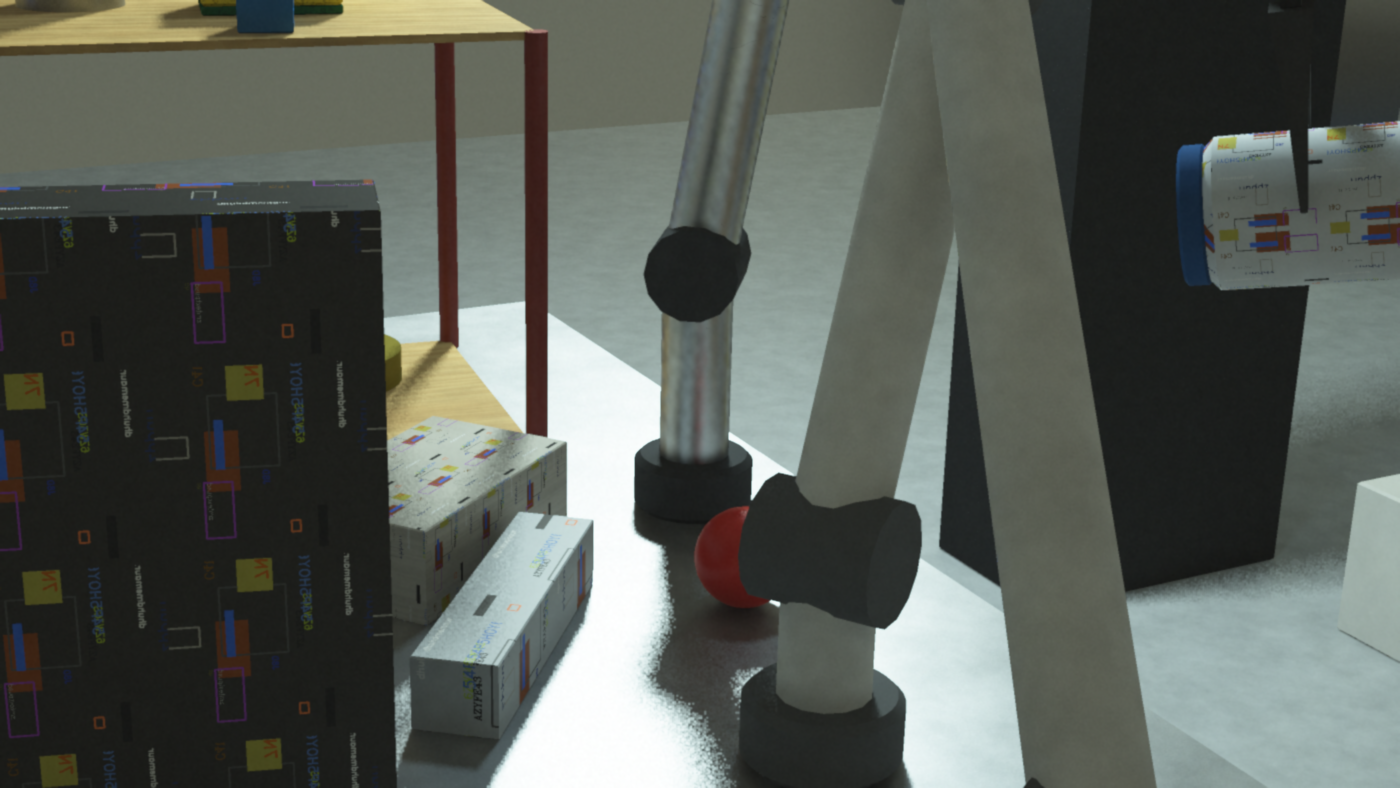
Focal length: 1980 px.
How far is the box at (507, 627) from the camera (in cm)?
105.2
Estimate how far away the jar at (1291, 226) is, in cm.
113.1
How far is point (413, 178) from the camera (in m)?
5.663
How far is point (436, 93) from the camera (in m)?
1.489
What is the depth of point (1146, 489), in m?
3.023
